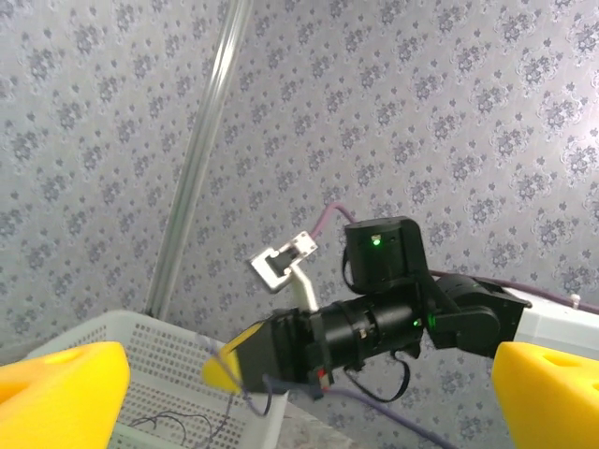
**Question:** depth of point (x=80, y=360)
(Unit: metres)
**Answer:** 0.079 m

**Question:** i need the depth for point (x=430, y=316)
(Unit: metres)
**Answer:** 0.323 m

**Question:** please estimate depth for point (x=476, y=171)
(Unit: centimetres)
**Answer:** 67.7 cm

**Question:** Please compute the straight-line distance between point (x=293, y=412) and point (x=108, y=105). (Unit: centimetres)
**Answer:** 68.4 cm

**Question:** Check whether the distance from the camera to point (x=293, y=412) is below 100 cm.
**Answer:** yes

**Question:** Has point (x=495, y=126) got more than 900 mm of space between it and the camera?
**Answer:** no

